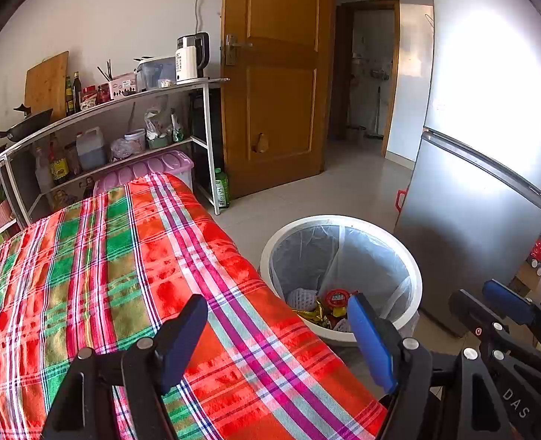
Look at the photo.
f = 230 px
Input: From the camera, how far is point <297, 79>?
Output: It's roughly 1.23 metres from the lens.
Input: Given point <402, 196> and point <133, 261>, return the one closer to the camera.
Output: That's point <133, 261>.
Input: Quick one: depth of point <364, 174>?
Output: The depth is 1.86 metres.
Input: What is the depth value of point <180, 345>?
Output: Its depth is about 0.07 metres.
